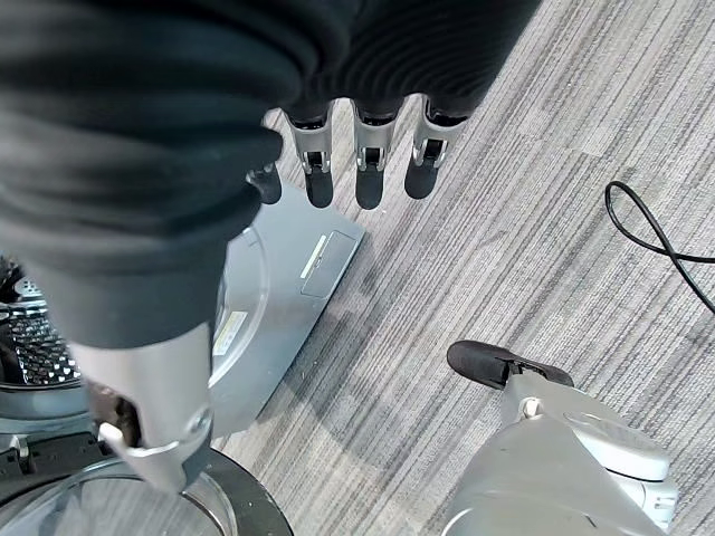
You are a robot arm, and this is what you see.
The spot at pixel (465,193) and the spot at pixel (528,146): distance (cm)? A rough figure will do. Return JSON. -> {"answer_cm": 13}
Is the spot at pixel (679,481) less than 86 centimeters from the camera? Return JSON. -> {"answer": true}
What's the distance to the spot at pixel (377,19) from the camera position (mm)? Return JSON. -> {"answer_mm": 65}
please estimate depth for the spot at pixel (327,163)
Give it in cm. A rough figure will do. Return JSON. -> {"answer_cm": 16}
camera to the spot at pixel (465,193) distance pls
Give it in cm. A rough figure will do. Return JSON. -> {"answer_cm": 66}
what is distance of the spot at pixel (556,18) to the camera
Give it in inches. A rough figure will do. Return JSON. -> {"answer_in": 25}
